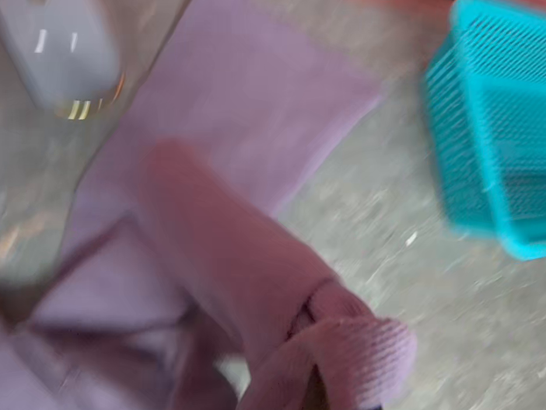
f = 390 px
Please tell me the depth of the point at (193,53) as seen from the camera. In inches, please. Somewhere near 14.6 in.
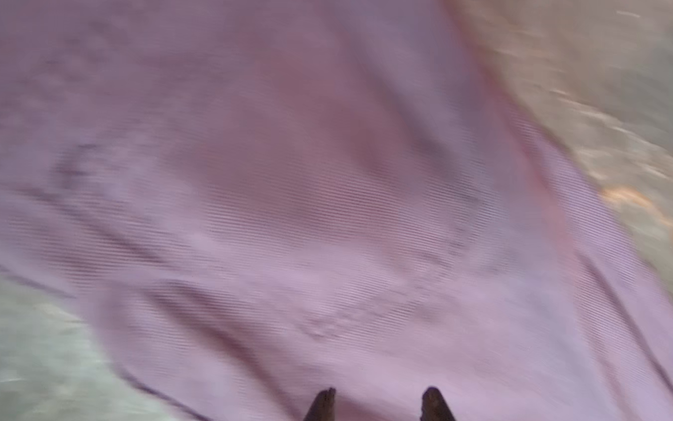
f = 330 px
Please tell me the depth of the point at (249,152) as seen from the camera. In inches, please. Somewhere near 5.9 in.
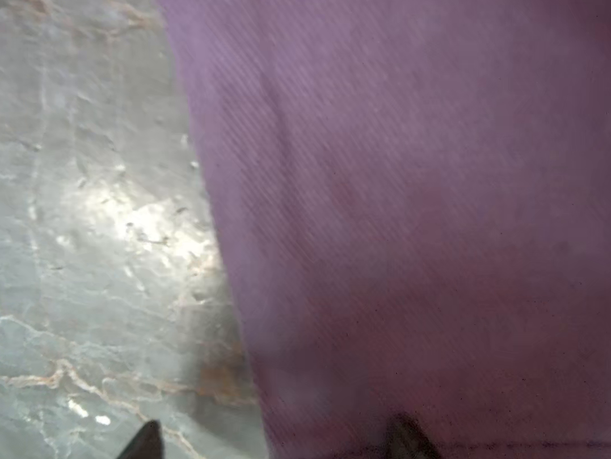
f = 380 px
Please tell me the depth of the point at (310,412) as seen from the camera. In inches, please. Somewhere near 3.8 in.
